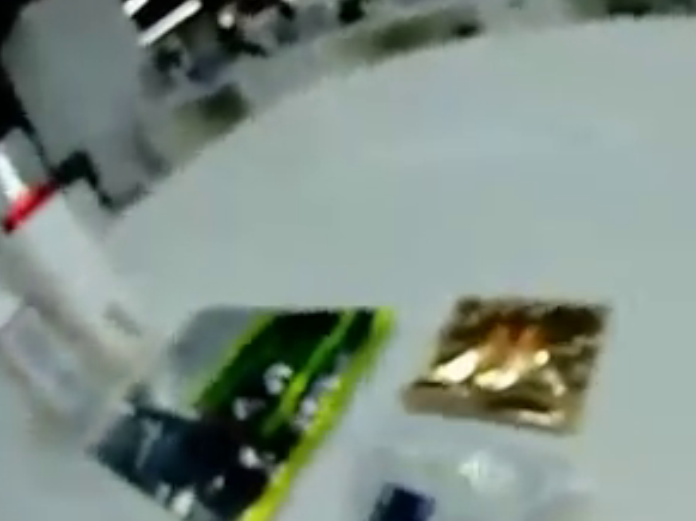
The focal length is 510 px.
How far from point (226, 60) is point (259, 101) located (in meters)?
1.964

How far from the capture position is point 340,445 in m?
0.176

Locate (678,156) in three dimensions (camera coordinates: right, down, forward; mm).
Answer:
(190, -74, 256)

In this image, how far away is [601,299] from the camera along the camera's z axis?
182mm

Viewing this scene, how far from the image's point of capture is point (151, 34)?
4.637 m

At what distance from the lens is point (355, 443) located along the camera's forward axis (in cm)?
17.4

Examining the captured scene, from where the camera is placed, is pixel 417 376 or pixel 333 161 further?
pixel 333 161

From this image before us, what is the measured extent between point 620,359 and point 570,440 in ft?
0.126

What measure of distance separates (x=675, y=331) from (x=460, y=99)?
40.2 cm

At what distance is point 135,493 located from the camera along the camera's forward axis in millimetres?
204

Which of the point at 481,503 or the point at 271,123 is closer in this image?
the point at 481,503

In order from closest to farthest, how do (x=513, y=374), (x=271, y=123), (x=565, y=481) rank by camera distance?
(x=565, y=481)
(x=513, y=374)
(x=271, y=123)

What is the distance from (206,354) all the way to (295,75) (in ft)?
9.452

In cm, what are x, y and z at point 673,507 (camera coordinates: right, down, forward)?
(8.6, 6.4, 10.3)

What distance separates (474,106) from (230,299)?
293mm

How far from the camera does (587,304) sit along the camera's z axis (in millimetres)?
184

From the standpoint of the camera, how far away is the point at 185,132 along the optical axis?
336.9cm

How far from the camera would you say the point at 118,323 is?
0.294 meters

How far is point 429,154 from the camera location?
390 mm

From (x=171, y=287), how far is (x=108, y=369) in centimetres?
10.2

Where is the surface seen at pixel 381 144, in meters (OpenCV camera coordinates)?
(0.026, -0.106, 0.456)

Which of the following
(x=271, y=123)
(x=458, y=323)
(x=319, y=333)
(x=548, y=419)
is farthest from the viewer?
(x=271, y=123)

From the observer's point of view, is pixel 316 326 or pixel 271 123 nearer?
pixel 316 326
